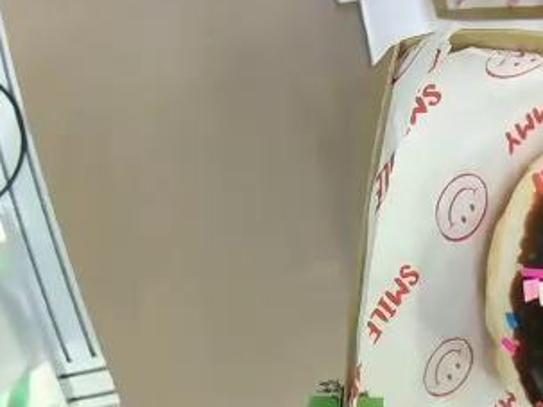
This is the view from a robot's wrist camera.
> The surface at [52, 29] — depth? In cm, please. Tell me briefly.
I'd say 45.7 cm.
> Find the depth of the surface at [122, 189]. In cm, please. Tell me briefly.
It's 48.4 cm away.
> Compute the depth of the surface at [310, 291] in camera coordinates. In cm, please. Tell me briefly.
Somewhere near 50.2 cm.
